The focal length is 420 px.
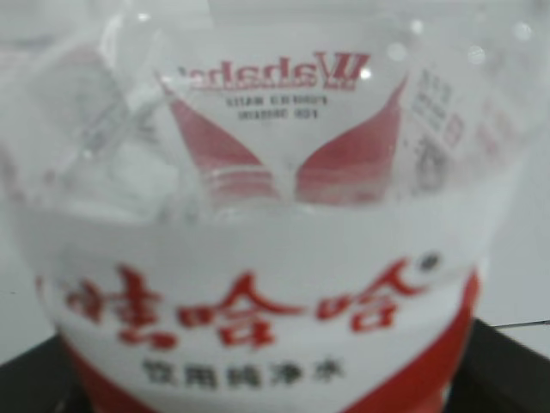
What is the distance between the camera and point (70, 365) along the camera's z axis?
0.225ft

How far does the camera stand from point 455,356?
0.227ft

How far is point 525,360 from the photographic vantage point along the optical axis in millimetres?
68

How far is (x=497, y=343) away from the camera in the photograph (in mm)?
73

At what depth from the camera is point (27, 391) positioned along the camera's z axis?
61 mm

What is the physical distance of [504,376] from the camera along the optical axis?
63 millimetres

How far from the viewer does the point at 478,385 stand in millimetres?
60

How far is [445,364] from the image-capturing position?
0.068 meters
